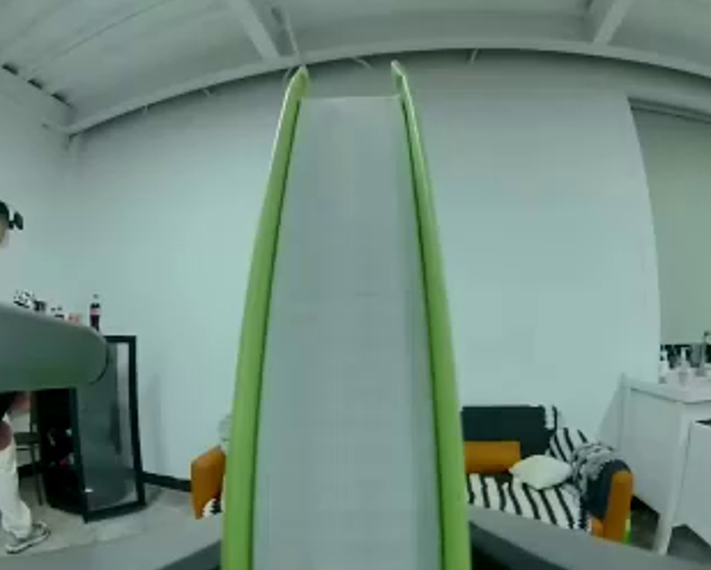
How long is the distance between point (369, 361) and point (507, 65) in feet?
8.24

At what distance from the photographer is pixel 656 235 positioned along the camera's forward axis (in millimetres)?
1769

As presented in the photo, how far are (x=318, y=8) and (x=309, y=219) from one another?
7.683 ft

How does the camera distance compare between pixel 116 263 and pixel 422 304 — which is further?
pixel 116 263

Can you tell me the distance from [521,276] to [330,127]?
1.88 meters

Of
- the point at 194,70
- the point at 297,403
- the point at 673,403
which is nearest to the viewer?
the point at 297,403

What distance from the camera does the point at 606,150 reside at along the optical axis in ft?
5.79

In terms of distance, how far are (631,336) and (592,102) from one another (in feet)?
4.70

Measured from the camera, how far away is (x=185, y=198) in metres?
2.18

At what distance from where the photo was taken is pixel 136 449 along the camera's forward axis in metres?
1.77

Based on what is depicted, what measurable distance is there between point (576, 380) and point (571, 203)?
0.98 metres

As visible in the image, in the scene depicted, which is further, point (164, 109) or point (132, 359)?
point (164, 109)

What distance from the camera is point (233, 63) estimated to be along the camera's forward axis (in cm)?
200.9

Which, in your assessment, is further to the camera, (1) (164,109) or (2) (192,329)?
(1) (164,109)

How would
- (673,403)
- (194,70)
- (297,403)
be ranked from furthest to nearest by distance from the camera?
(194,70)
(673,403)
(297,403)

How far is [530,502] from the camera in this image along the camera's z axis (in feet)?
3.71

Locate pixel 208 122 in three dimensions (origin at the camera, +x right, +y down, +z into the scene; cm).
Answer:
(-100.2, -113.3, 223.0)

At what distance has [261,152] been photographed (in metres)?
2.12

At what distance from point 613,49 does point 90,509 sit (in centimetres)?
412.3

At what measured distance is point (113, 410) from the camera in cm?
175.1

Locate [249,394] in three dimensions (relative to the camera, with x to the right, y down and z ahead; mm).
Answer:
(-20, 20, 62)

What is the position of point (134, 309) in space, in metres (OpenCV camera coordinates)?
(-1.505, 0.134, 2.146)

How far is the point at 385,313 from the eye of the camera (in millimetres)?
71
